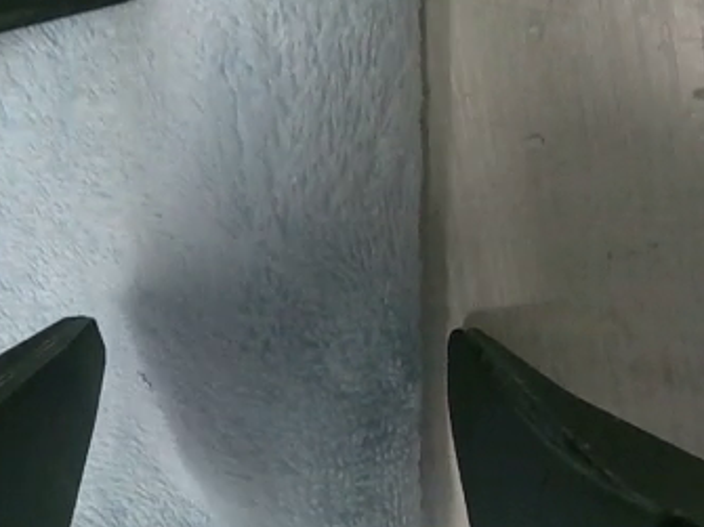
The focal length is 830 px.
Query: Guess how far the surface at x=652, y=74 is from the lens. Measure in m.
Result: About 0.125 m.
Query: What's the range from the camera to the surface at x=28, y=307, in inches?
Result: About 7.9 in.
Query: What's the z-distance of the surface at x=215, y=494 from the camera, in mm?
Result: About 174 mm.
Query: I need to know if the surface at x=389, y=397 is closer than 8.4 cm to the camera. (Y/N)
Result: N.
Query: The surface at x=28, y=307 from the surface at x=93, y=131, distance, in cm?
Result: About 5.6 cm.
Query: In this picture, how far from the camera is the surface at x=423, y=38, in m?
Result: About 0.142 m.
